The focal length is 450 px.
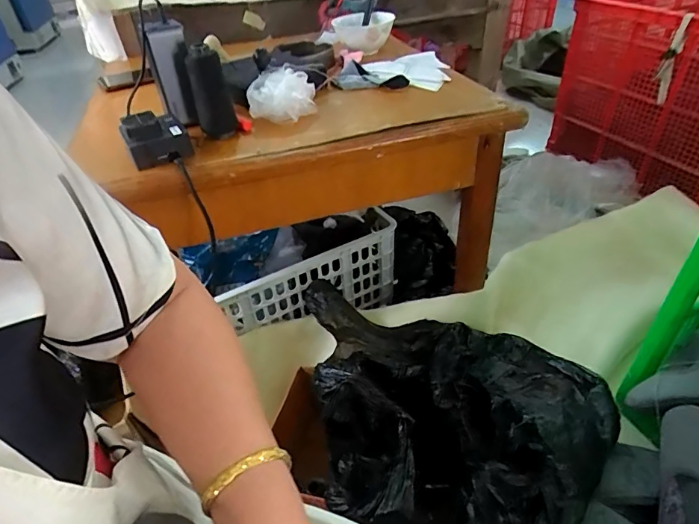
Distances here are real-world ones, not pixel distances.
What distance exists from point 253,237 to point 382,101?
0.370 meters

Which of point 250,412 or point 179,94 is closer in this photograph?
point 250,412

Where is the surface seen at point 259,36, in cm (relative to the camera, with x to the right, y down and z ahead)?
(-22.2, -55.5, 110.6)

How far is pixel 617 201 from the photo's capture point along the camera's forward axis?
137.3 centimetres

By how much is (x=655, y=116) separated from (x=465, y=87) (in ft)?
3.581

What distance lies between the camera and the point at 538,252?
1091mm

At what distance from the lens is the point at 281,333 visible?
0.887 meters

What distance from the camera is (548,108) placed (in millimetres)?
1967

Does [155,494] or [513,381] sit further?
[513,381]

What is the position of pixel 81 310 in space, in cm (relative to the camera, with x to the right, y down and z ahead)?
(-15.7, 2.8, 26.3)

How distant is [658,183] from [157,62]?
134.0 cm

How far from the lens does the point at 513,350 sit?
2.598 feet

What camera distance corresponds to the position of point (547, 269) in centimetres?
108.4

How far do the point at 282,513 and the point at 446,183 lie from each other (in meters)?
0.513

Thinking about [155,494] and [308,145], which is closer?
[155,494]

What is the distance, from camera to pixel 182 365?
30.3 cm

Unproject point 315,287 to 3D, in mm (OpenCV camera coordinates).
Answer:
(-65, 49, 863)

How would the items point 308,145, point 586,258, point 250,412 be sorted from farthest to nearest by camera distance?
point 586,258, point 308,145, point 250,412

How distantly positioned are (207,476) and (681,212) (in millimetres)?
1320

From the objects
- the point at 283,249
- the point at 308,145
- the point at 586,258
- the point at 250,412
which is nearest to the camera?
the point at 250,412

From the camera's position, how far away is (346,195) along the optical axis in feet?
2.076

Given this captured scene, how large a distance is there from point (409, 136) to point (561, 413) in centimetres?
43.6

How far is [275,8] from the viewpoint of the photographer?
3.485ft
